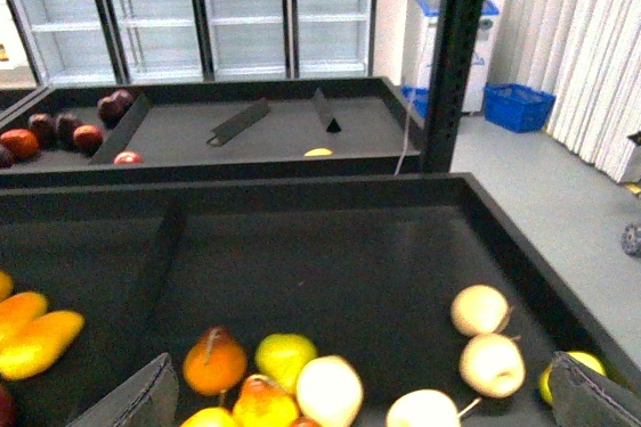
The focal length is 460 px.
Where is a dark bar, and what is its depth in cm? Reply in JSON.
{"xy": [460, 10], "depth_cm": 79.1}
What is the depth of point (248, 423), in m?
0.497
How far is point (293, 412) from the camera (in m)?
0.514
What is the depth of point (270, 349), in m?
0.609
